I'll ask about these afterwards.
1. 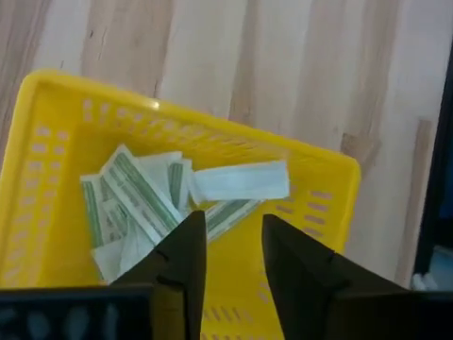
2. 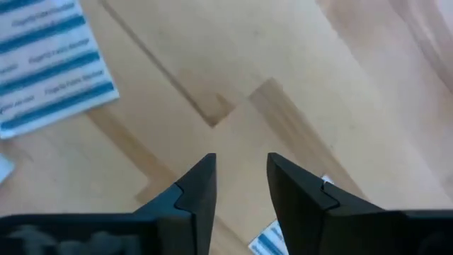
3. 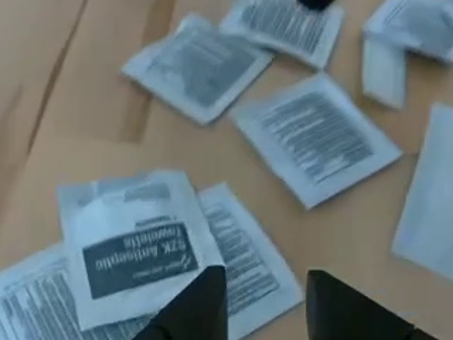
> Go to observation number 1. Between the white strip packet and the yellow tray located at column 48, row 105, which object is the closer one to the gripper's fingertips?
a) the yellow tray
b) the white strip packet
b)
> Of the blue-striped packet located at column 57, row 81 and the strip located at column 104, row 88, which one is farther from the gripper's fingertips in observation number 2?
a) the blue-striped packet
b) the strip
a)
